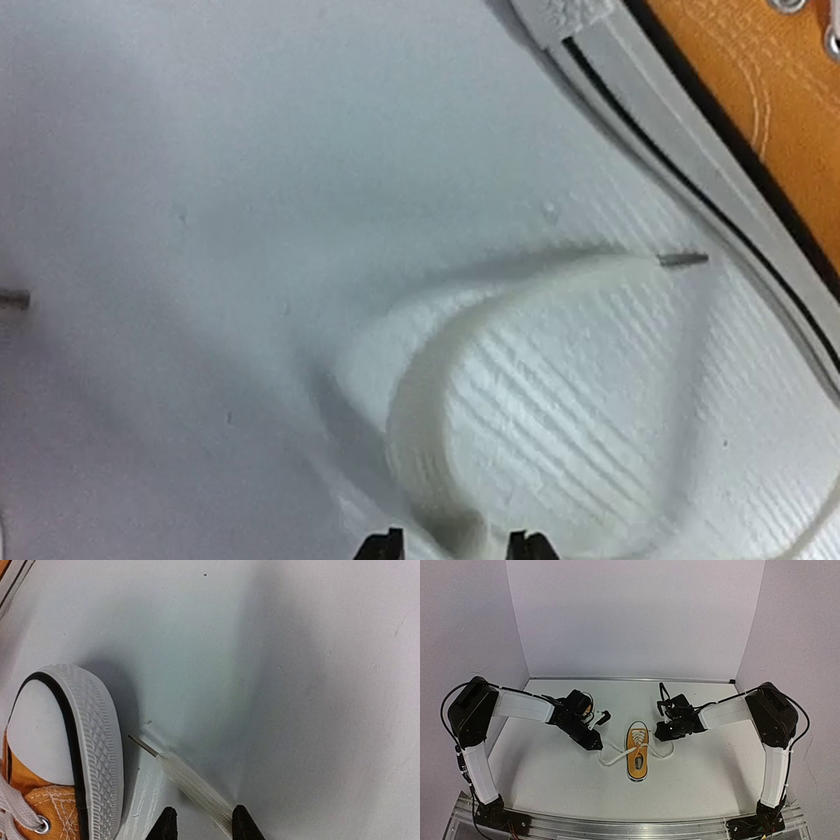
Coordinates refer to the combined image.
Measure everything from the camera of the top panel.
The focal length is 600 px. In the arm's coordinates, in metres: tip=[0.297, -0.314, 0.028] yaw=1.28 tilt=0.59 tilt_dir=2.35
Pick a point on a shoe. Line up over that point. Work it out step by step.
Shoe: pixel (829, 139)
Spot straight below the gripper: (423, 500)
Offset right in the picture ~ 0.078 m
Offset up in the picture ~ 0.075 m
Picture right, in the arm's axes = (cos(yaw), sin(yaw)) = (cos(1.28), sin(1.28)) = (0.287, 0.958)
Picture up, in the arm's axes = (-sin(yaw), cos(yaw)) = (-0.958, 0.287)
Move = offset right * picture right + offset up * picture up = 0.078 * (0.287, 0.958) + 0.075 * (-0.958, 0.287) = (-0.049, 0.096) m
New position = tip + move = (0.297, -0.314) + (-0.049, 0.096) = (0.248, -0.218) m
Distance to move = sqrt((-0.049)**2 + 0.096**2) = 0.108 m
Already lined up (within 0.02 m)? 0.108 >= 0.02, so no
